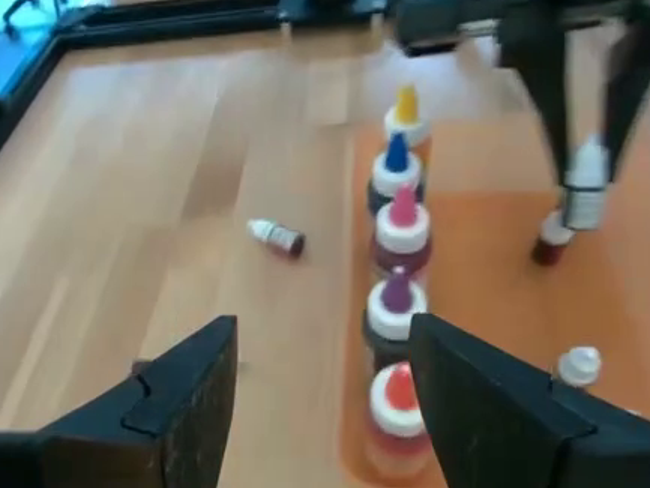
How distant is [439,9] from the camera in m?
0.25

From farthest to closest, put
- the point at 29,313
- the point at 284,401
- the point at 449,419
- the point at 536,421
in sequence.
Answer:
the point at 29,313, the point at 284,401, the point at 449,419, the point at 536,421

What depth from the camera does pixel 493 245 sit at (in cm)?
37.5

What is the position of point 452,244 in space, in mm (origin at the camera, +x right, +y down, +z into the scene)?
(94, 0, 378)

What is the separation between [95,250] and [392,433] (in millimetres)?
306

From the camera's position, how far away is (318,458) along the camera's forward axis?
28.5 cm

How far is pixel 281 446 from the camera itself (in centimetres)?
29.0

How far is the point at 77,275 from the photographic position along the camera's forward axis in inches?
15.15

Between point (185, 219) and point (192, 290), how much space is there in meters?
0.08

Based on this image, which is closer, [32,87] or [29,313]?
[29,313]

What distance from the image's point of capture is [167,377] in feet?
0.23

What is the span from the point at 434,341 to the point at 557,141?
0.670 ft

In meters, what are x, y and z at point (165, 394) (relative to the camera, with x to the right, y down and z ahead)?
(-0.022, 0.021, 0.066)

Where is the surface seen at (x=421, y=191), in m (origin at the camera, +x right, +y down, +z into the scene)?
(0.061, -0.034, 0.326)

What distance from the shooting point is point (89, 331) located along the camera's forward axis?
0.35m

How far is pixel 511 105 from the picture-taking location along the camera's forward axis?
1.554ft

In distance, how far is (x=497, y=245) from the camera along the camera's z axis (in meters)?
0.38

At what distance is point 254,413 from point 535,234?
9.49 inches

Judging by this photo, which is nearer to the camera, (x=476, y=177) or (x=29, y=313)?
(x=29, y=313)

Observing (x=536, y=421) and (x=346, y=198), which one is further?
(x=346, y=198)

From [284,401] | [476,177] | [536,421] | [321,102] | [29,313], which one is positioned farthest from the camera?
[321,102]

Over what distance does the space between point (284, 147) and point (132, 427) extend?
424 millimetres

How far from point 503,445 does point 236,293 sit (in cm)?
30.6
